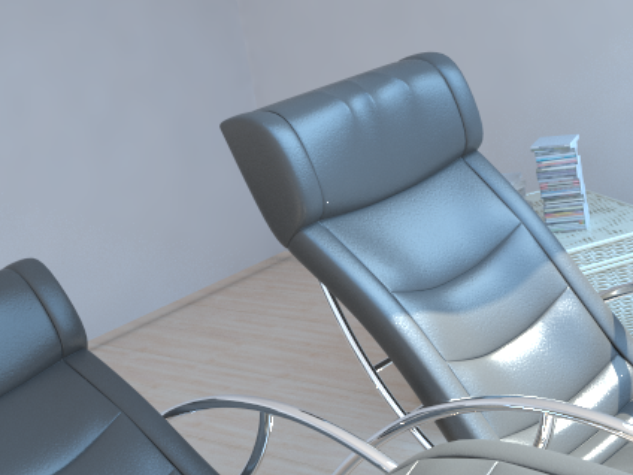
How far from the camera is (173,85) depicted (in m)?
5.86

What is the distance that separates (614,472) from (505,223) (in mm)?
1219

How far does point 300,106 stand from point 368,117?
0.64 feet

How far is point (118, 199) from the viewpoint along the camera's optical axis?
5673mm

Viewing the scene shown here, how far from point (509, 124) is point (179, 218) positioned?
158cm

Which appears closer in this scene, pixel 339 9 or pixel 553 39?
pixel 553 39

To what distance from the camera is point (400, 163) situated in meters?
3.29

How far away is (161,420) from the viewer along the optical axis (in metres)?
3.12

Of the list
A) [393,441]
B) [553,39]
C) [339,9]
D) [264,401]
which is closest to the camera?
[264,401]

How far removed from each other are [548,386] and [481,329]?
21 cm

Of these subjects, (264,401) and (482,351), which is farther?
(482,351)

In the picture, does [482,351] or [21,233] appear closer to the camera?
[482,351]

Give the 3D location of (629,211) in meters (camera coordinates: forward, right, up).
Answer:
(4.40, 1.04, 0.09)

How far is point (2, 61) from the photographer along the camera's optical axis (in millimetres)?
5214

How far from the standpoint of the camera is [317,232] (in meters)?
3.06

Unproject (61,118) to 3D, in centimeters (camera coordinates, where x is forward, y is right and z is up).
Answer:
(544, -105, 49)

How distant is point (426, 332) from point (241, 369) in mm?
2147

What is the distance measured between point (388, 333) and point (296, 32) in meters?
3.15

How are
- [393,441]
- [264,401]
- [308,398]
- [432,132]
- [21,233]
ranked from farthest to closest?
[21,233] > [308,398] > [393,441] > [432,132] > [264,401]

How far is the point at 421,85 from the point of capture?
3375 millimetres

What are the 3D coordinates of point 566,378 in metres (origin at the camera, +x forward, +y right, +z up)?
(3.21, 0.60, -0.34)

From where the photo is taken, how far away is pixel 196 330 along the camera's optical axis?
5616mm

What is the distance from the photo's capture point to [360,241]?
122 inches
